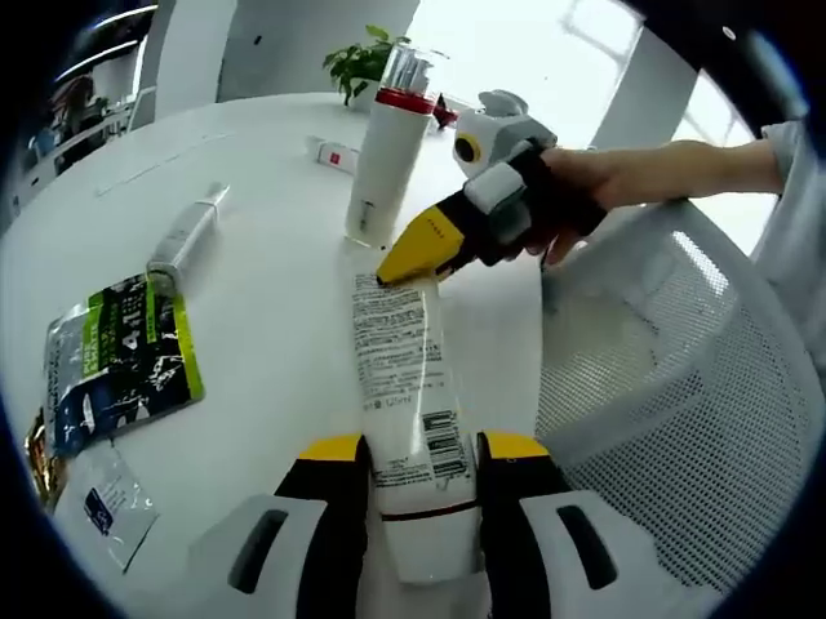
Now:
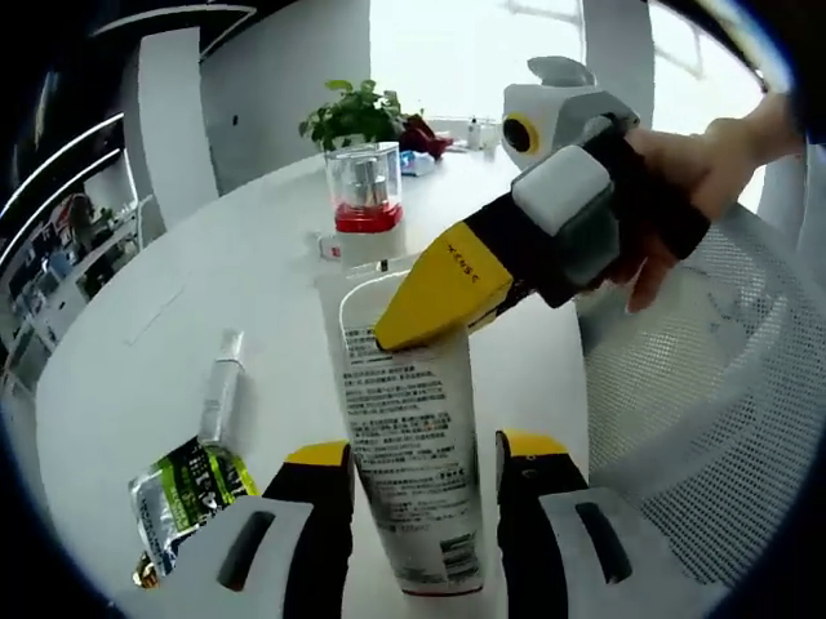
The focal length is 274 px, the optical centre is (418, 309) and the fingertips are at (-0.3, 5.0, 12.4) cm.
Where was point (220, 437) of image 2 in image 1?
[175, 264]
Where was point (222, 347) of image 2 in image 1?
[206, 195]
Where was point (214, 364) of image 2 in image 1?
[194, 204]
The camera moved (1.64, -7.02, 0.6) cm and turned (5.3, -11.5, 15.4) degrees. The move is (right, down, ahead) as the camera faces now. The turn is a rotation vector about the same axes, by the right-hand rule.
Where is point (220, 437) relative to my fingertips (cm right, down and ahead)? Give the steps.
Same point in image 1: (175, 264)
Lens distortion: too large to triangulate
Estimated depth ≈ 14.2 cm
Right of the camera ≈ -14.3 cm
Down from the camera ≈ 9.2 cm
From the fingertips = (right, down, depth) - fingertips = (-14.3, 9.2, 14.2) - (-0.3, 5.0, 12.4) = (-14.0, 4.2, 1.8) cm
Between the fingers? no
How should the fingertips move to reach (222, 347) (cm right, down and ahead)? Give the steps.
Same point in image 1: (206, 195)
Lens distortion: too large to triangulate
Estimated depth ≈ 20.7 cm
Right of the camera ≈ -18.4 cm
Down from the camera ≈ 3.6 cm
From the fingertips = (right, down, depth) - fingertips = (-18.4, 3.6, 20.7) - (-0.3, 5.0, 12.4) = (-18.1, -1.4, 8.3) cm
Between the fingers? no
